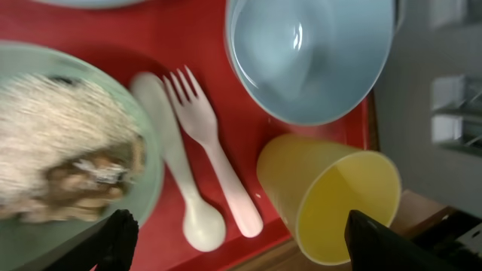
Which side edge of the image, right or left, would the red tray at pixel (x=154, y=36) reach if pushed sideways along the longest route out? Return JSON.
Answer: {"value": "right"}
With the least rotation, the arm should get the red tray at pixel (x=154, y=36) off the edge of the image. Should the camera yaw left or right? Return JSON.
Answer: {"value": "right"}
